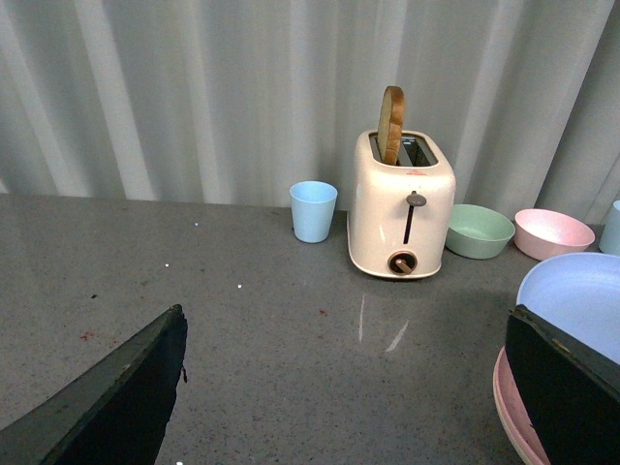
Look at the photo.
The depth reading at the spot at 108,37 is 0.586 metres.
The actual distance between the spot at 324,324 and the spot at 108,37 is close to 0.537 metres.
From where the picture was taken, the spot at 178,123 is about 0.693 metres away.
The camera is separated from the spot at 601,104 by 0.616 metres.
